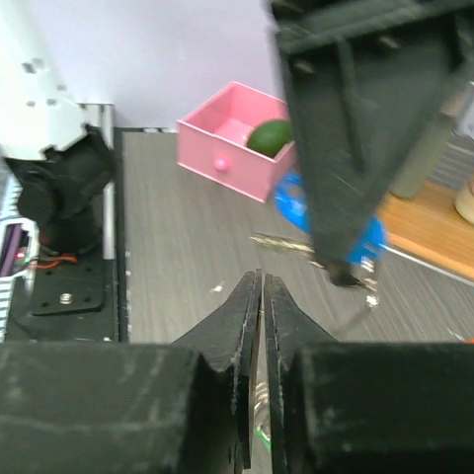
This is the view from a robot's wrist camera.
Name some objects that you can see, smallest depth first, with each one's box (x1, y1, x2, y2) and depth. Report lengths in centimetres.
- blue plastic object: [275, 173, 386, 265], 15.2 cm
- pink drawer box: [178, 83, 295, 202], 52.7 cm

